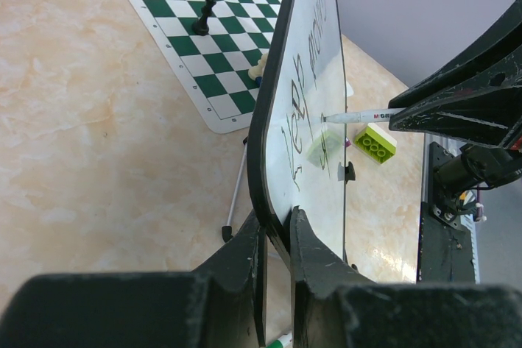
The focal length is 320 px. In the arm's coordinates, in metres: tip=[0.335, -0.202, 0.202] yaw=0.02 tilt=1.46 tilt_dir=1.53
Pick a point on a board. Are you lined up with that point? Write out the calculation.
Board: at (210, 59)
Going straight down, the gripper lands at: (277, 218)
Gap right in the image ≈ -0.018 m
Gap up in the image ≈ 0.333 m
Image right, in the arm's axes = (cos(yaw), sin(yaw)) = (cos(0.02), sin(0.02)) = (1.000, 0.020)
Image up, in the arm's axes = (-sin(yaw), cos(yaw)) = (-0.020, 1.000)
Move = gap right · image right + gap up · image up = -0.018 · (1.000, 0.020) + 0.333 · (-0.020, 1.000) = (-0.025, 0.333) m
New position = tip + move = (0.335, -0.202) + (-0.025, 0.333) = (0.310, 0.131) m
Length of the move = √((-0.025)² + 0.333²) = 0.334 m
Lined up (within 0.02 m)? 0.334 ≥ 0.02, so no
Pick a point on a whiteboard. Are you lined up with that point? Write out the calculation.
Whiteboard: at (297, 152)
Going straight down, the gripper lands at: (277, 218)
Gap right in the image ≈ 0.005 m
Gap up in the image ≈ 0.031 m
Image right, in the arm's axes = (cos(yaw), sin(yaw)) = (cos(0.02), sin(0.02)) = (1.000, 0.020)
Image up, in the arm's axes = (-sin(yaw), cos(yaw)) = (-0.020, 1.000)
Move = gap right · image right + gap up · image up = 0.005 · (1.000, 0.020) + 0.031 · (-0.020, 1.000) = (0.004, 0.031) m
New position = tip + move = (0.335, -0.202) + (0.004, 0.031) = (0.339, -0.171) m
Length of the move = √(0.004² + 0.031²) = 0.031 m
Lined up (within 0.02 m)? 0.031 ≥ 0.02, so no
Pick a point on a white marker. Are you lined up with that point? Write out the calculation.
White marker: at (377, 115)
Going straight down, the gripper lands at: (277, 218)
Gap right in the image ≈ 0.094 m
Gap up in the image ≈ 0.115 m
Image right, in the arm's axes = (cos(yaw), sin(yaw)) = (cos(0.02), sin(0.02)) = (1.000, 0.020)
Image up, in the arm's axes = (-sin(yaw), cos(yaw)) = (-0.020, 1.000)
Move = gap right · image right + gap up · image up = 0.094 · (1.000, 0.020) + 0.115 · (-0.020, 1.000) = (0.092, 0.117) m
New position = tip + move = (0.335, -0.202) + (0.092, 0.117) = (0.427, -0.085) m
Length of the move = √(0.092² + 0.117²) = 0.149 m
Lined up (within 0.02 m)? 0.149 ≥ 0.02, so no
